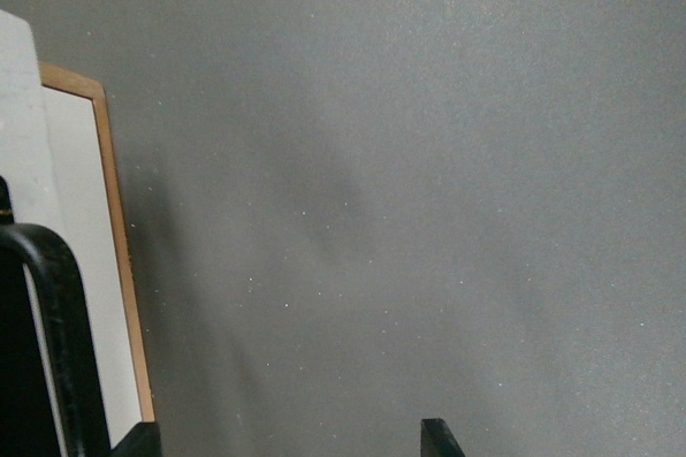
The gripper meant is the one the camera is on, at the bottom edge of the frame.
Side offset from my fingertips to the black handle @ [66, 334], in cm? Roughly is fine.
Left 7cm

